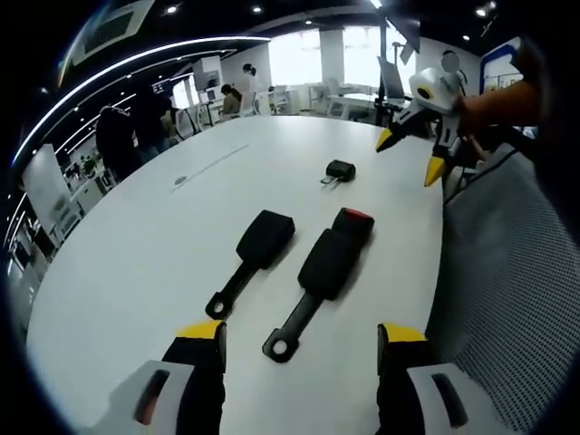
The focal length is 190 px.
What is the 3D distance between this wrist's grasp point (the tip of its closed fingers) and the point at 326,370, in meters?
0.083

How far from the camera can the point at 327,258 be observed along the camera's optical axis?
20.2cm

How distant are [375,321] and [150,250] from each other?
357 mm

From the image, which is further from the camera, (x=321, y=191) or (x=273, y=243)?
(x=321, y=191)

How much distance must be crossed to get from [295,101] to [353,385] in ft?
14.861

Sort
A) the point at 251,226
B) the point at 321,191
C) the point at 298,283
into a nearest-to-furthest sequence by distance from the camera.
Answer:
the point at 298,283 → the point at 251,226 → the point at 321,191

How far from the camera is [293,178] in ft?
1.225

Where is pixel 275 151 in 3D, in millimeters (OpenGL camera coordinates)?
(-63, 211, -478)

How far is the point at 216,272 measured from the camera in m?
0.232

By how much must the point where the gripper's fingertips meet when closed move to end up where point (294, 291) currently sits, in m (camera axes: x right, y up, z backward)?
(-0.009, -0.009, -0.094)

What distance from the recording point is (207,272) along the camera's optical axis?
23.2 cm

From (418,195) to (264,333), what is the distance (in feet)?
1.149

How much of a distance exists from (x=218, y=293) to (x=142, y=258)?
0.186 meters

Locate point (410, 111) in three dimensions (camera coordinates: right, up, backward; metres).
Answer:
(0.192, 0.204, -0.241)

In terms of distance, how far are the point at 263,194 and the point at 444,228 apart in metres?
0.337

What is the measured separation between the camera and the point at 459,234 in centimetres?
22.5

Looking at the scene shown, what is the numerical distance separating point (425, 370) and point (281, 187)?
13.60 inches

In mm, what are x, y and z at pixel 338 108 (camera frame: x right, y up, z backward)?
(532, 1647, -2159)

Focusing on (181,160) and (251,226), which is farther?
(181,160)

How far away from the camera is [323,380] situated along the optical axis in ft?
0.458

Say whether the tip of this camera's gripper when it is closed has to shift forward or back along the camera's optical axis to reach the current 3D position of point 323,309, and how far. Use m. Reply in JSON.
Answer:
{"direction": "forward", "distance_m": 0.077}

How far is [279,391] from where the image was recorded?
0.437 ft

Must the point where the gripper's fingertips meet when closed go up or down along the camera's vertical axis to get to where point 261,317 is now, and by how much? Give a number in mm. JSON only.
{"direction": "down", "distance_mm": 34}

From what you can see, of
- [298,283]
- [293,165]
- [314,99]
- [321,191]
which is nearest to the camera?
[298,283]

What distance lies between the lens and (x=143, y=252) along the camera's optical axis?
26.2 cm

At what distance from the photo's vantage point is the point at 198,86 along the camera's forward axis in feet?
9.751

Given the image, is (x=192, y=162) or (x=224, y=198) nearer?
(x=224, y=198)
